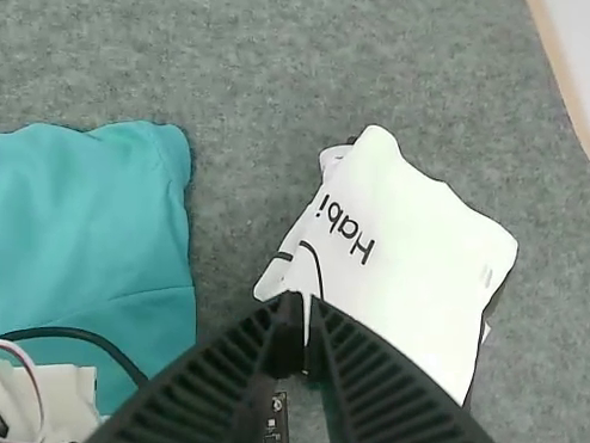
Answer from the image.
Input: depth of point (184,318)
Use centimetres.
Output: 34.1 centimetres
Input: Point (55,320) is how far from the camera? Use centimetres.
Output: 32.5 centimetres
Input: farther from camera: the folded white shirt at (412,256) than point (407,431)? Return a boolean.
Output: true
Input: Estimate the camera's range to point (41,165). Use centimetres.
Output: 33.7 centimetres
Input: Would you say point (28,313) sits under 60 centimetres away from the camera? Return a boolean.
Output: true
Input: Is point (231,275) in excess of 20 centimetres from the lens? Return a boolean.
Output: true
